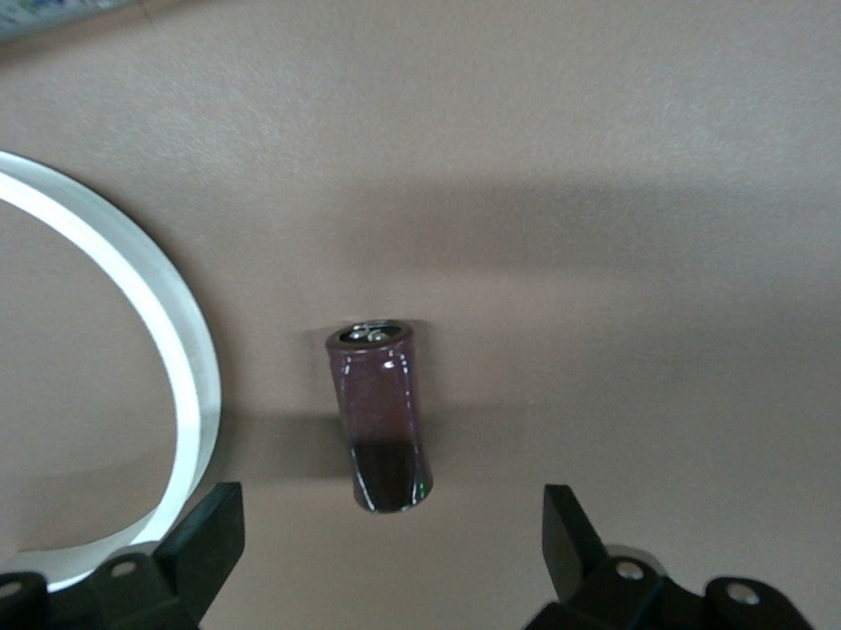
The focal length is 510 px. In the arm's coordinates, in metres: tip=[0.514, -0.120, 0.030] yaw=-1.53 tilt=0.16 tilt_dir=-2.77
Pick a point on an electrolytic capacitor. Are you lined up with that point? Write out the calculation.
Electrolytic capacitor: pixel (383, 415)
Going straight down, the gripper lands at: (392, 494)
Error right in the picture ≈ -0.002 m
Error up in the picture ≈ 0.029 m
Picture right, in the arm's axes = (cos(yaw), sin(yaw)) = (cos(-1.53), sin(-1.53)) = (0.041, -0.999)
Picture up, in the arm's axes = (-sin(yaw), cos(yaw)) = (0.999, 0.041)
Move = error right × picture right + error up × picture up = -0.002 × (0.041, -0.999) + 0.029 × (0.999, 0.041) = (0.029, 0.003) m
Target = tip + move = (0.514, -0.120) + (0.029, 0.003) = (0.543, -0.117) m
Length of the move = √(0.029² + 0.003²) = 0.029 m
Lined up (within 0.02 m)? 0.029 ≥ 0.02, so no
